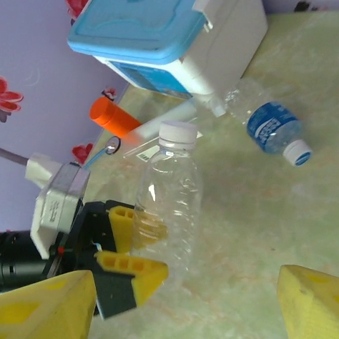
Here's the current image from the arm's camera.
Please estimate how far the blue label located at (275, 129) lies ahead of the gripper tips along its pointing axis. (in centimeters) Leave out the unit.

28.7

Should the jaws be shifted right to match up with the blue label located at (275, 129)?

yes

